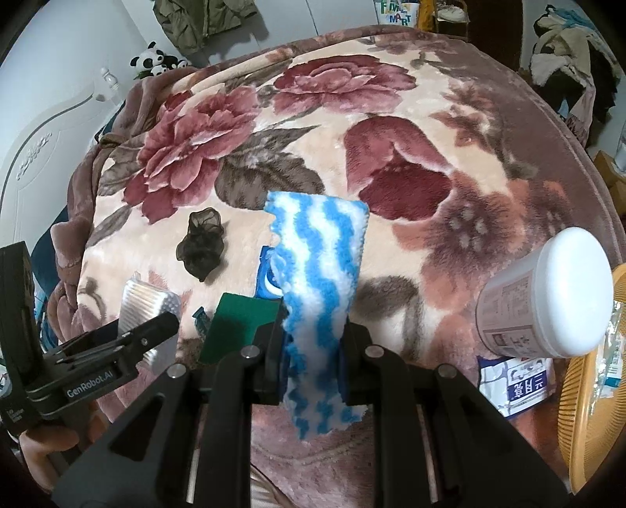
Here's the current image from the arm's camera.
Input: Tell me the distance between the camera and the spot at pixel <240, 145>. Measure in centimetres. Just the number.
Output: 49.8
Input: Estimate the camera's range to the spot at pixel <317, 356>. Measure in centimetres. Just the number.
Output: 8.6
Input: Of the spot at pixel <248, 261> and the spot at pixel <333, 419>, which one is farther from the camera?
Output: spot at pixel <248, 261>
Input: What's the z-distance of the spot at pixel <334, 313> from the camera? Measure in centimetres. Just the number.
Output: 8.7
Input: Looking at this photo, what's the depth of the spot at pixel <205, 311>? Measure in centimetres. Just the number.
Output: 32.3
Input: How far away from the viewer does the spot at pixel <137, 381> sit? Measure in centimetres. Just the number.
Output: 28.5
